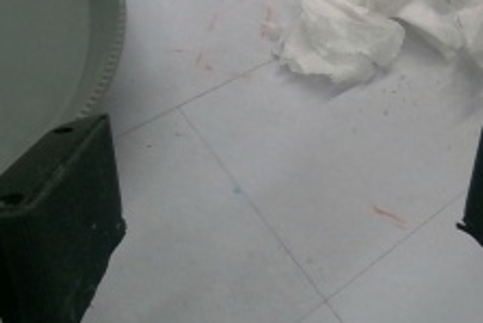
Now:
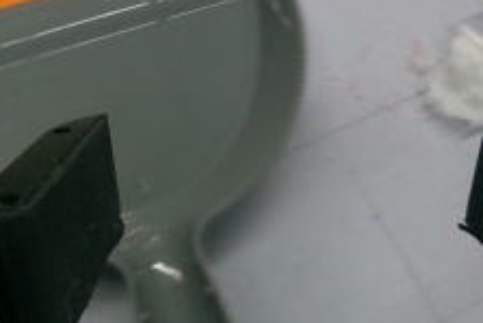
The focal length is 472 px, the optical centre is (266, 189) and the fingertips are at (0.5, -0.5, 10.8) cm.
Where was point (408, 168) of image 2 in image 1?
[269, 133]
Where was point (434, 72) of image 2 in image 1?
[288, 34]
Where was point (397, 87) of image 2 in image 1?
[251, 54]
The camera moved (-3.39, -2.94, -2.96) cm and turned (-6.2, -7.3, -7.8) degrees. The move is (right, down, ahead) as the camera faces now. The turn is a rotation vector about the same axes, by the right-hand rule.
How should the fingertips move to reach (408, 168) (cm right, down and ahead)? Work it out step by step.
Match in image 1: (269, 133)
Lens distortion: small
Without the rotation = (269, 133) rotated by (6.2, 7.3, 7.8) degrees = (341, 85)
Disparity in y = 85 - 168 = -83 px
Pixels from centre = 85 - 189 = -104 px
Depth = (focal length × move down - pixels from centre × move ahead) / disparity = (472 × (-2.94) - (-104) × (-2.96)) / (-83) = (-1387.68 - 307.84) / (-83) = -1695.52 / (-83) = 20.4 cm
Right of the camera = (x - centre x) × depth / focal length = (408 - 266) × 20.4 / 472 = 6.1 cm
Down from the camera = (y - centre y) × depth / focal length = (168 - 189) × 20.4 / 472 = -0.9 cm
Offset = (right, down, depth) - fingertips = (6.1, -0.9, 20.4) - (0.5, -0.5, 10.8) = (5.6, -0.4, 9.6) cm
Between the fingers? no
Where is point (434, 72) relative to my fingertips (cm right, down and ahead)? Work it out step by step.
Match in image 1: (288, 34)
Lens distortion: small
Without the rotation = (288, 34) rotated by (6.2, 7.3, 7.8) degrees = (377, -19)
Disparity in y = -19 - 72 = -91 px
Pixels from centre = -19 - 189 = -208 px
Depth = (focal length × move down - pixels from centre × move ahead) / disparity = (472 × (-2.94) - (-208) × (-2.96)) / (-91) = (-1387.68 - 615.68) / (-91) = -2003.36 / (-91) = 22.0 cm
Right of the camera = (x - centre x) × depth / focal length = (434 - 266) × 22.0 / 472 = 7.8 cm
Down from the camera = (y - centre y) × depth / focal length = (72 - 189) × 22.0 / 472 = -5.5 cm
Offset = (right, down, depth) - fingertips = (7.8, -5.5, 22.0) - (0.5, -0.5, 10.8) = (7.3, -5.0, 11.2) cm
Between the fingers? no
